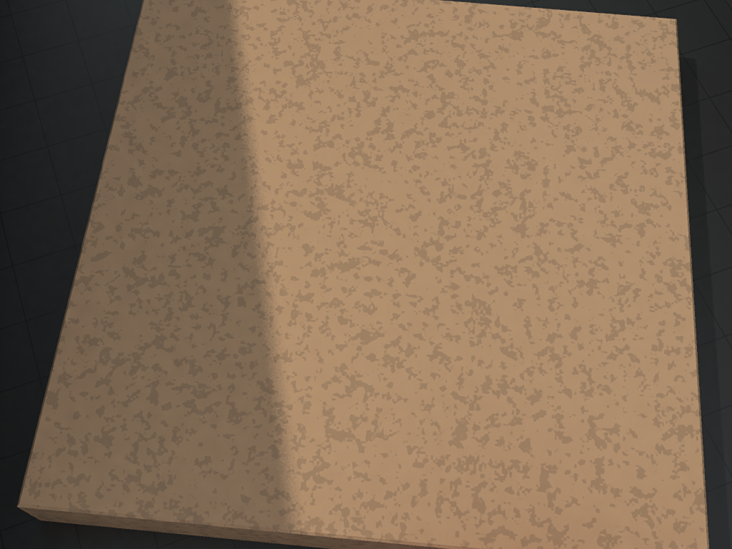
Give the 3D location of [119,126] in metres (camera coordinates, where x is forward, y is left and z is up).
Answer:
(0.315, 0.084, 0.051)

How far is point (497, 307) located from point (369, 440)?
0.191 ft

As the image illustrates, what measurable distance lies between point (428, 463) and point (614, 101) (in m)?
0.14

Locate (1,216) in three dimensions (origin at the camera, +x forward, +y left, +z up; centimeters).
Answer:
(32.6, 12.8, 2.1)

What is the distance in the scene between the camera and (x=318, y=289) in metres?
0.29

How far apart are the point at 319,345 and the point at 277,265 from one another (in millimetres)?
30

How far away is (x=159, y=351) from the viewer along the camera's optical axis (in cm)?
28.1

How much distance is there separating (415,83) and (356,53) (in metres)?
0.02

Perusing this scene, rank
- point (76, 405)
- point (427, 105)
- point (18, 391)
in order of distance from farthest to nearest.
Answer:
point (427, 105) > point (18, 391) > point (76, 405)

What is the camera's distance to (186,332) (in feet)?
0.93

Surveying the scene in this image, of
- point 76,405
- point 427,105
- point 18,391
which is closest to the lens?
point 76,405

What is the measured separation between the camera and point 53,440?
269mm

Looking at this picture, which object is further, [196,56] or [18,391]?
[196,56]

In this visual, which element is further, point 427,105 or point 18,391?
point 427,105

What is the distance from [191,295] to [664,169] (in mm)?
162

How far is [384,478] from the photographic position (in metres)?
0.27

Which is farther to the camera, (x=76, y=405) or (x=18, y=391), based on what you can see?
(x=18, y=391)

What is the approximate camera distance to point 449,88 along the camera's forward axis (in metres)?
0.32

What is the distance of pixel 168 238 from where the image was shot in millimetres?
297

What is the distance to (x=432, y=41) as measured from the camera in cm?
33.2

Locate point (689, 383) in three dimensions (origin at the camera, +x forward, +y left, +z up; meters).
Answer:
(0.279, -0.097, -0.033)

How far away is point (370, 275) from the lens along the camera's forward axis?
0.29 m

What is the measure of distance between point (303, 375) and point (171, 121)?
0.10 meters
